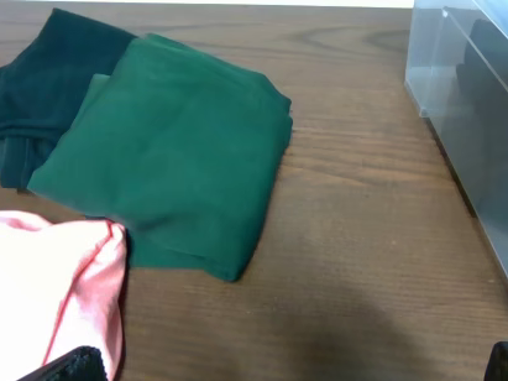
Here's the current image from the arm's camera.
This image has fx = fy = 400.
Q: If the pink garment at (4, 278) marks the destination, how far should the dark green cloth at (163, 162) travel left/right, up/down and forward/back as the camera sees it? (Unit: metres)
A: Left 0.070 metres, down 0.064 metres, back 0.037 metres
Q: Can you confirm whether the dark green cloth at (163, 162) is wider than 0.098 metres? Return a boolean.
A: True
